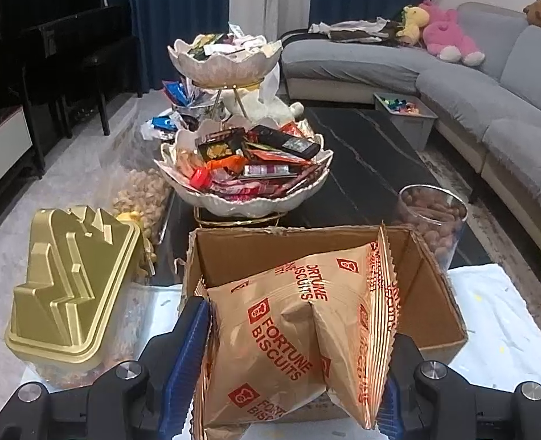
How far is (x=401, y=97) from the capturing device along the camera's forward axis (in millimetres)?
1774

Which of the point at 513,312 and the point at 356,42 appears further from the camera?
the point at 356,42

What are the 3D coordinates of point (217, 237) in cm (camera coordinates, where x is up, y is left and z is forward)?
(-1.8, 5.2, 34.5)

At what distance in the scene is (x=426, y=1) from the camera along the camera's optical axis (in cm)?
206.1

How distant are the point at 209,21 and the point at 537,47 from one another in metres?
2.146

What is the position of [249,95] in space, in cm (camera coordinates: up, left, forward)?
(31.8, 5.4, 85.6)

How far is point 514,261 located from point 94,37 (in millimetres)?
2348

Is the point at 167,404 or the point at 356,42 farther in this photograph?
the point at 356,42

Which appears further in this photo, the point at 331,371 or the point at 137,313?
the point at 137,313

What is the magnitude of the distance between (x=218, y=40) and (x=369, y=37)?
1.675 metres

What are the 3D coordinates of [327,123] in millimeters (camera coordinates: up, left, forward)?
(269, -157, 943)

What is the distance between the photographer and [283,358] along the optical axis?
0.082m

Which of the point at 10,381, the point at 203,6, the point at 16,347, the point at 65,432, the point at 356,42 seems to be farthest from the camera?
the point at 203,6

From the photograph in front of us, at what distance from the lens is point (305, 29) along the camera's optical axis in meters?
2.144

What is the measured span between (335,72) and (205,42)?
136.4cm

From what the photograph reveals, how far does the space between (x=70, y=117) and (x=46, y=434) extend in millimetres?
2237

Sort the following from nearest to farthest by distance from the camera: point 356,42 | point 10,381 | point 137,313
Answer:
point 137,313
point 10,381
point 356,42

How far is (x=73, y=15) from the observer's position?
4.458 ft

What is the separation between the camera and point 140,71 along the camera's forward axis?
92.35 inches

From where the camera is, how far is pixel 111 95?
1.996 m

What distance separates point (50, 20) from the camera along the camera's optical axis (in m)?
1.525

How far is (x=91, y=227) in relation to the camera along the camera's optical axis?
1.150ft

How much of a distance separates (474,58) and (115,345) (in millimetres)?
2339
